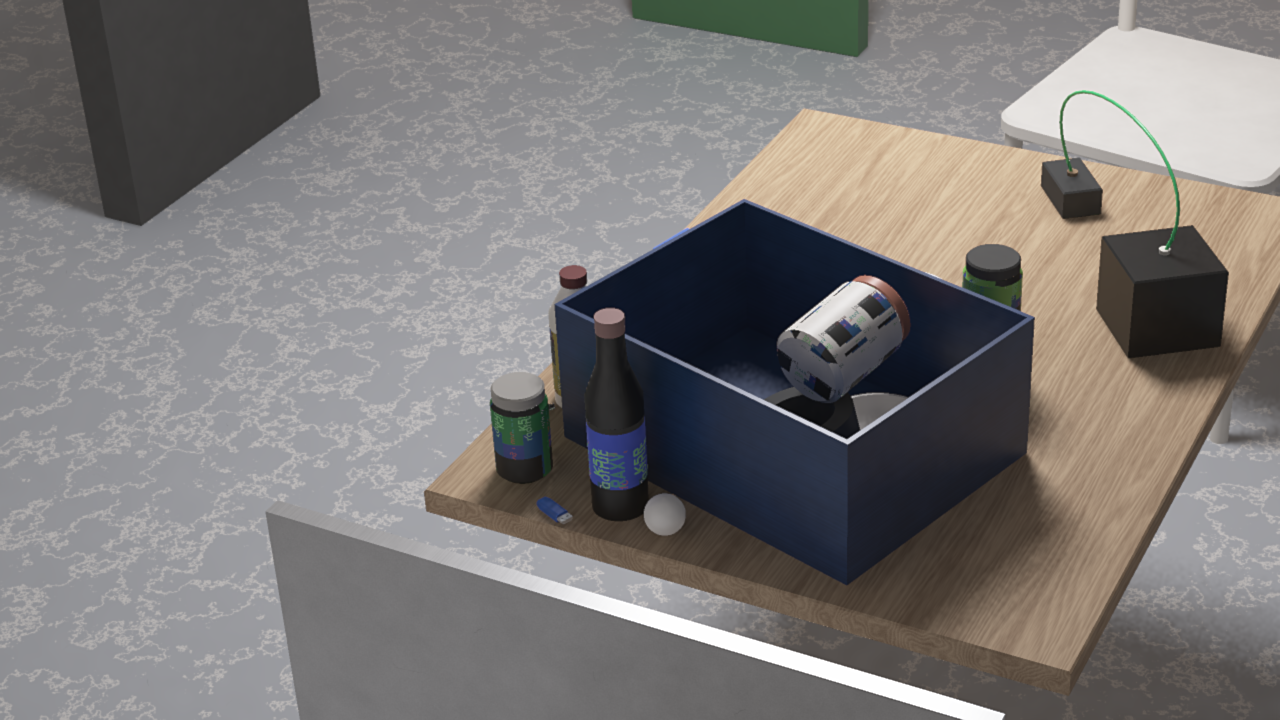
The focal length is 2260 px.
lens-to-bottle at (615, 425) distance - 2.28 metres
farther of point (171, 257) and the jar at (521, 428) - point (171, 257)
d(the jar at (521, 428), the bottle at (615, 425)) - 0.13 metres
the ball at (664, 514) observed depth - 2.29 metres
point (550, 510) distance from lens - 2.34 metres
viewer distance to point (869, 527) - 2.23 metres
